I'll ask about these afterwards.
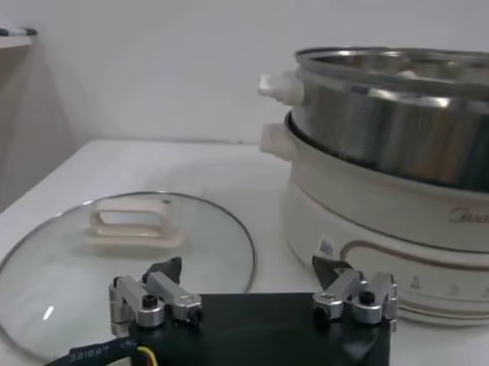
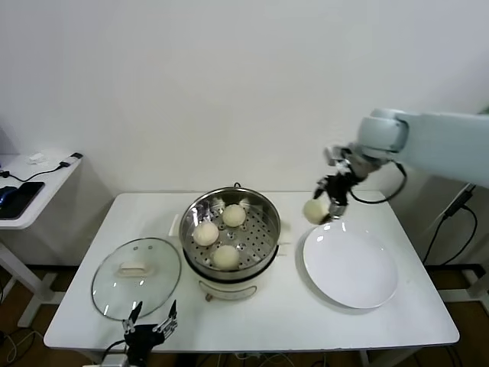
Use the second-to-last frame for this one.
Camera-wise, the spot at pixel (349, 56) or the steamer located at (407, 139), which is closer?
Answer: the steamer located at (407, 139)
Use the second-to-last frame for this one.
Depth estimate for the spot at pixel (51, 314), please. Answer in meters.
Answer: 0.303 metres
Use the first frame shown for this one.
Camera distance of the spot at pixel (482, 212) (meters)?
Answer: 0.247 metres
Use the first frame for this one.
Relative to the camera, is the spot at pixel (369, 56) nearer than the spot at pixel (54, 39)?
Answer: yep
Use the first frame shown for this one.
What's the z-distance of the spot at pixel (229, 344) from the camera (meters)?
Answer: 0.134 metres
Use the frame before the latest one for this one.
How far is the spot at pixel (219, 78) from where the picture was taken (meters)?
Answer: 0.662 metres
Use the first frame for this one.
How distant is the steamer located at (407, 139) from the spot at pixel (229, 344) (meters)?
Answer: 0.195 metres
